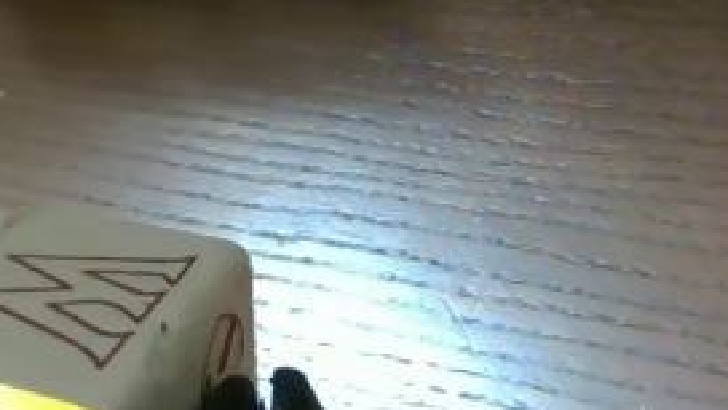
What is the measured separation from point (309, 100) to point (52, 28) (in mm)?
59

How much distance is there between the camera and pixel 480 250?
170 mm

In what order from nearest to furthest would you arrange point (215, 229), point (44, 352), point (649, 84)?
point (44, 352) → point (649, 84) → point (215, 229)

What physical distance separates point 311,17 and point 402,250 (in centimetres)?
4.8

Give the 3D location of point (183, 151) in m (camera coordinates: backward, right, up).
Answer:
(-0.177, -0.038, 0.011)

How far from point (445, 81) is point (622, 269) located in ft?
0.15

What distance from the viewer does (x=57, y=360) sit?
0.266ft

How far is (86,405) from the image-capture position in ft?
0.25

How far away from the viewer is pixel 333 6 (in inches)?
6.45

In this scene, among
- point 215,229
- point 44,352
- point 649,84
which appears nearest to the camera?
point 44,352

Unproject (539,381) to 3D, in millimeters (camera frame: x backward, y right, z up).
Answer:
(-174, 32, -33)

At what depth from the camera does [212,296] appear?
0.309ft

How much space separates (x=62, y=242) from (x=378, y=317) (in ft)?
0.29

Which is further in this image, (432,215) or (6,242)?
(432,215)

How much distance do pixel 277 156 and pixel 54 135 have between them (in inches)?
2.01

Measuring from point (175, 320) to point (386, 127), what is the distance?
86mm

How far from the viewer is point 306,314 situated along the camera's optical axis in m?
0.18

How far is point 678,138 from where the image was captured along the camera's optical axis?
0.16 m

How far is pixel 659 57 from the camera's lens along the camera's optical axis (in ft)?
0.51

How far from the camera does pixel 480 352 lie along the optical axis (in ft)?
0.57

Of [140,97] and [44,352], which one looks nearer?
[44,352]

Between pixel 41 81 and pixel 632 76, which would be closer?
pixel 632 76

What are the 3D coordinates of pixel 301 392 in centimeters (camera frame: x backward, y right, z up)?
(-8.8, -0.6, -1.8)
